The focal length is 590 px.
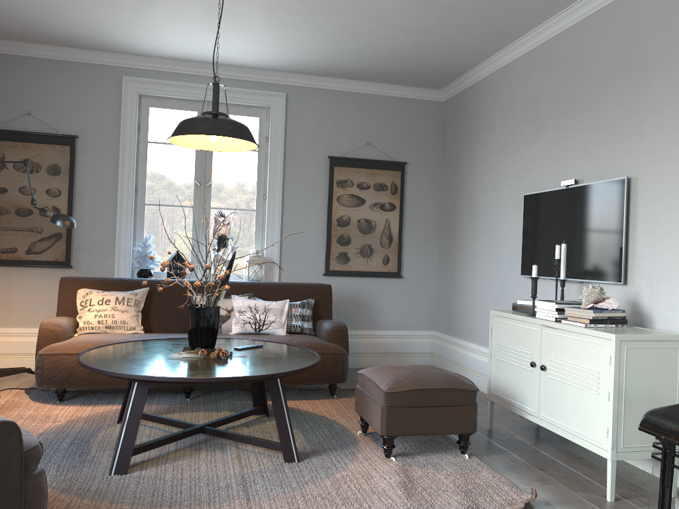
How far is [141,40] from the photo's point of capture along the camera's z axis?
4.74 metres

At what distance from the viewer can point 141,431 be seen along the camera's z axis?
3.37 m

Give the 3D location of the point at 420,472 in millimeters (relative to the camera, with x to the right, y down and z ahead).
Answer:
(395, 1091, 2885)

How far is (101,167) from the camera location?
5.11 meters

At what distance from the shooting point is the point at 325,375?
4229mm

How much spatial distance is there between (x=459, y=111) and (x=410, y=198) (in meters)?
0.95

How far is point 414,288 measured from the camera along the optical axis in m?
5.81

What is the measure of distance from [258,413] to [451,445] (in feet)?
4.14

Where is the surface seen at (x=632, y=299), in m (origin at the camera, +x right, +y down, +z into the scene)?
(1.63, 0.27, 3.27)

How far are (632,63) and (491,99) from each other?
1.65 metres

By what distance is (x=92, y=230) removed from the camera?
16.7ft

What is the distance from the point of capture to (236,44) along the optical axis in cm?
475

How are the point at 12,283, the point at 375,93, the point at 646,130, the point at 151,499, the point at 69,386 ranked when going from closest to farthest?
the point at 151,499 < the point at 646,130 < the point at 69,386 < the point at 12,283 < the point at 375,93

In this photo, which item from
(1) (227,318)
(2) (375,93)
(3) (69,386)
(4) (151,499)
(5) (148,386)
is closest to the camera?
(4) (151,499)

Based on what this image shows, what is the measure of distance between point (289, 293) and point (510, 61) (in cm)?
257

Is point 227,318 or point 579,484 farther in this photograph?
point 227,318

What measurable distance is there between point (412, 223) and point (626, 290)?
2.69 metres

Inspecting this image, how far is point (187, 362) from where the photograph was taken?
9.86 feet

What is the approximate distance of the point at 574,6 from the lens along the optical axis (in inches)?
149

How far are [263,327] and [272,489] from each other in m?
1.95

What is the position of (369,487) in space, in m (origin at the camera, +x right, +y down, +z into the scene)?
(0.14, 1.08, 2.68)

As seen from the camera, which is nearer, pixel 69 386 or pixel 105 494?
pixel 105 494

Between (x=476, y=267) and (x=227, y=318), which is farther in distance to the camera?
(x=476, y=267)
